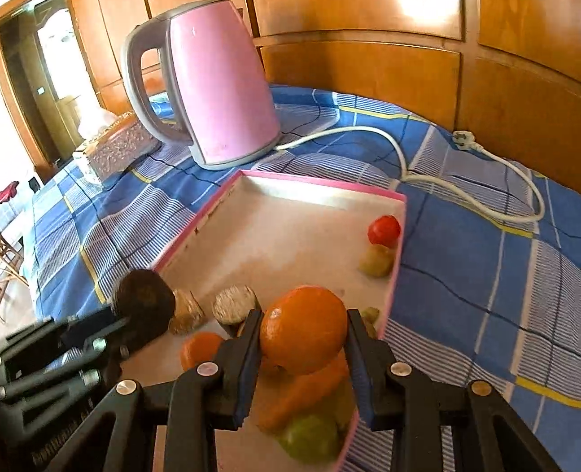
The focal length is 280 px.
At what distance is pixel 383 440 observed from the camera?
13.0 cm

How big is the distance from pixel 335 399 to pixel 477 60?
424mm

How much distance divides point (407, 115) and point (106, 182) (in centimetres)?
54.2

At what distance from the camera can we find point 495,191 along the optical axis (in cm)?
24.8

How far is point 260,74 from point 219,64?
0.065m

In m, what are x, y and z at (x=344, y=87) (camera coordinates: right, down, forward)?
(0.089, -0.253, 0.414)

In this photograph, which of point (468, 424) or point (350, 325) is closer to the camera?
point (468, 424)

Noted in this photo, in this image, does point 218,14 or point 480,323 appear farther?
point 218,14

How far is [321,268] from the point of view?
23.0 centimetres

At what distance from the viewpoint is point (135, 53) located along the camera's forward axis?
231 millimetres

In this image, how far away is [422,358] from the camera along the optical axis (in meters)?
0.166

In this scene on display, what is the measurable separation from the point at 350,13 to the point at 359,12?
16 mm

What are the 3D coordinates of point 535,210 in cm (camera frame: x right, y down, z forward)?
(28.7, -3.3, 22.9)

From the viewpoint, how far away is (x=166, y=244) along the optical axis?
0.281m

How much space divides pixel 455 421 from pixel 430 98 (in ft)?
1.372

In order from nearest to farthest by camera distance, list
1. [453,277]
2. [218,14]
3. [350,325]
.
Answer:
[350,325]
[453,277]
[218,14]

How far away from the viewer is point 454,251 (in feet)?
0.724

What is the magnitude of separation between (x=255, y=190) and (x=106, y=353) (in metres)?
0.244

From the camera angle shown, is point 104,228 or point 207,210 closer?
point 207,210

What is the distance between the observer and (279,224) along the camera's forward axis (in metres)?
0.274

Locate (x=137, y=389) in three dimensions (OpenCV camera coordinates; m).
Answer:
(-0.046, 0.045, 0.064)

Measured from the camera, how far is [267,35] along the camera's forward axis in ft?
1.392

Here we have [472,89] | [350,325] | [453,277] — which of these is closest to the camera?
[350,325]
